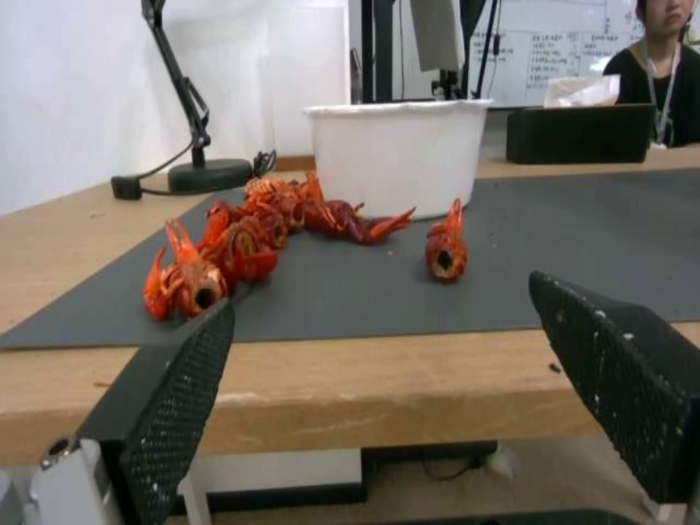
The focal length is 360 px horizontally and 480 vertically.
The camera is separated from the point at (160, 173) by 768 mm.
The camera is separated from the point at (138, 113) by 749 mm.
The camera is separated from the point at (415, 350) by 189 mm.
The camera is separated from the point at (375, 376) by 172 mm.
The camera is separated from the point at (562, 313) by 103 mm.
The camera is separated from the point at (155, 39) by 645 mm.
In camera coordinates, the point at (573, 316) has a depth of 98 mm.
